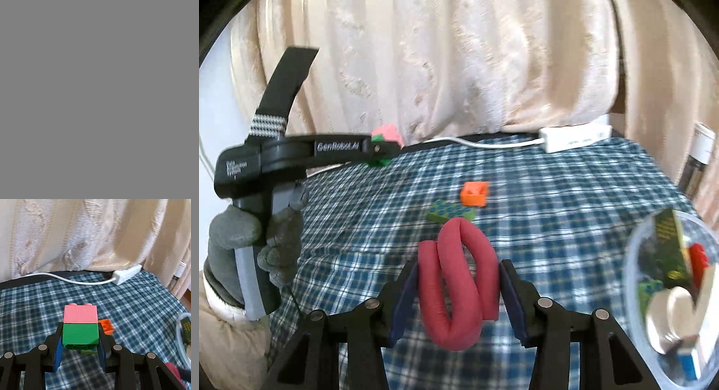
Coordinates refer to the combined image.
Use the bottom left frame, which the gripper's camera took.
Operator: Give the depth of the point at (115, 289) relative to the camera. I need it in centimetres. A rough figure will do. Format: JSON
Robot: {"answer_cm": 38}
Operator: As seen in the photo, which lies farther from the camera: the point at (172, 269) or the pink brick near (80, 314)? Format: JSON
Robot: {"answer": "point at (172, 269)"}
